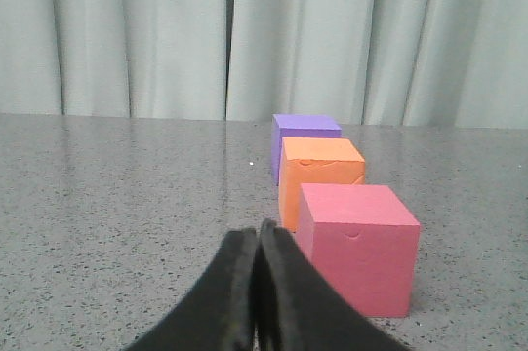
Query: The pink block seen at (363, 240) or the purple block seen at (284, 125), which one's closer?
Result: pink block
